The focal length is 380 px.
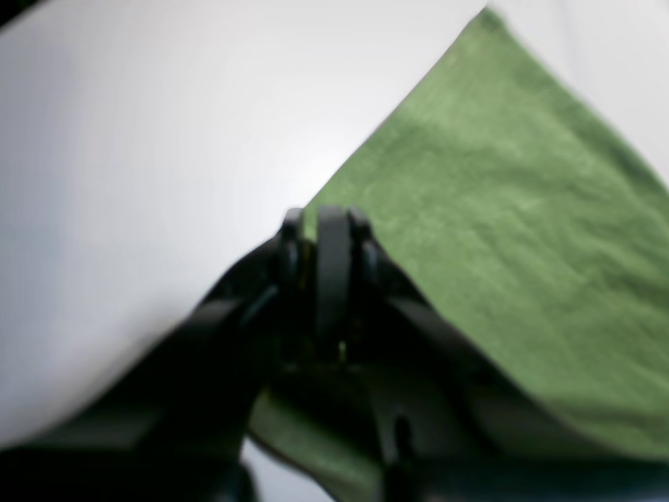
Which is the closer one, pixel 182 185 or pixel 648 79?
pixel 182 185

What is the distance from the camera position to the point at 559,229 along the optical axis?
279 millimetres

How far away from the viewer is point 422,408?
69mm

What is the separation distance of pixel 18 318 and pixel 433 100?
0.935 feet

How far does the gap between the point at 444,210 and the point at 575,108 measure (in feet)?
0.487

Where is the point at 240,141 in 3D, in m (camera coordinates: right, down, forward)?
(-0.058, -0.067, 0.231)

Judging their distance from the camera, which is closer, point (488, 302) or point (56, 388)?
point (56, 388)

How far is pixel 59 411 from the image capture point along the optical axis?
0.182 meters

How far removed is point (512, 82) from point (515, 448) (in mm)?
310

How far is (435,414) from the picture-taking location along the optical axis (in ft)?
0.210

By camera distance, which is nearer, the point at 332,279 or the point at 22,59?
the point at 332,279

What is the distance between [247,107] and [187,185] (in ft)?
0.206

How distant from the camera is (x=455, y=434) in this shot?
0.058 m

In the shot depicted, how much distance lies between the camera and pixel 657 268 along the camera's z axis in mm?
295

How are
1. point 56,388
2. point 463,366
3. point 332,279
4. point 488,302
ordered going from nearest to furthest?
point 463,366, point 332,279, point 56,388, point 488,302

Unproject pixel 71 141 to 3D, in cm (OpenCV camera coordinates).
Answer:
(-14.9, -6.2, 20.6)

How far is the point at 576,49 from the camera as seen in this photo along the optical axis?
12.50 inches

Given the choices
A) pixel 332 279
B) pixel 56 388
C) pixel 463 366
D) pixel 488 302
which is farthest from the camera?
pixel 488 302

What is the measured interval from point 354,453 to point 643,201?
0.950ft

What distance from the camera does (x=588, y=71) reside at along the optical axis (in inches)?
12.44

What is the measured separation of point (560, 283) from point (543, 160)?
3.60 inches

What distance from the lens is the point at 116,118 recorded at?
21.5cm

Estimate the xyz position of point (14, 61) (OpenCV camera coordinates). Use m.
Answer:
(-0.183, -0.109, 0.206)
